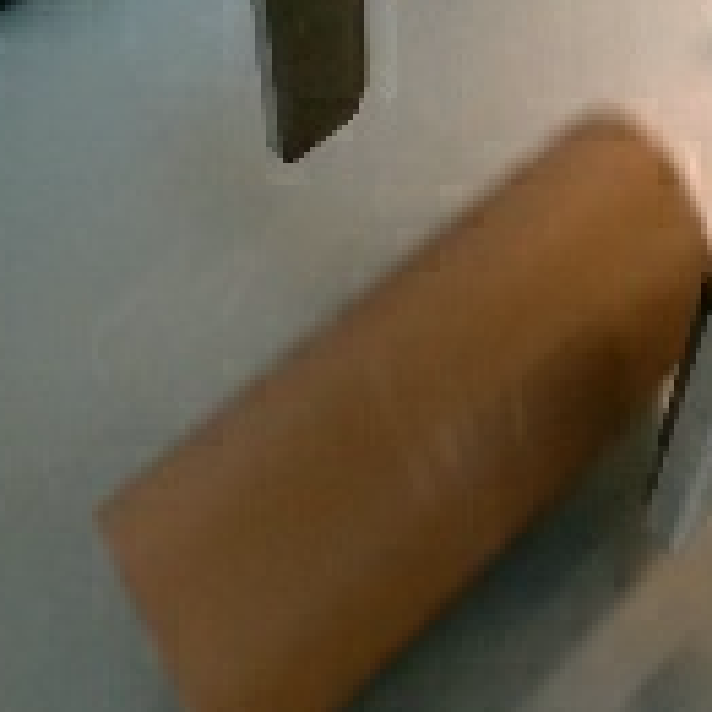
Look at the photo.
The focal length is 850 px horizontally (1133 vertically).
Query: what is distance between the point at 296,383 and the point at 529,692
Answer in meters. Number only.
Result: 0.056
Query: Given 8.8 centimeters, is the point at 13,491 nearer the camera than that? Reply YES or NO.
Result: NO
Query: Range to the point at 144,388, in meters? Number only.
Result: 0.184
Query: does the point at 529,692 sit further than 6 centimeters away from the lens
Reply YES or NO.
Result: YES
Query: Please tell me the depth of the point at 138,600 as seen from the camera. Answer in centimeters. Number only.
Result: 11.4
